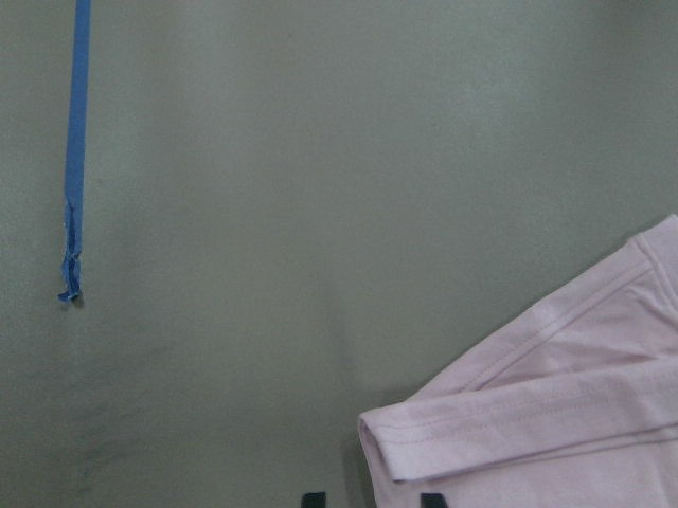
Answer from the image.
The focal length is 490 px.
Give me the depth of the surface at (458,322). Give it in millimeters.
Roughly 220 mm.

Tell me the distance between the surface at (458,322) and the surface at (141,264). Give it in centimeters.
My estimate is 15.2 cm.

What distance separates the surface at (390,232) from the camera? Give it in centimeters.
That's 23.6 cm.

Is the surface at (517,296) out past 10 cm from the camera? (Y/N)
Y

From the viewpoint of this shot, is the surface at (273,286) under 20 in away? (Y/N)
Y

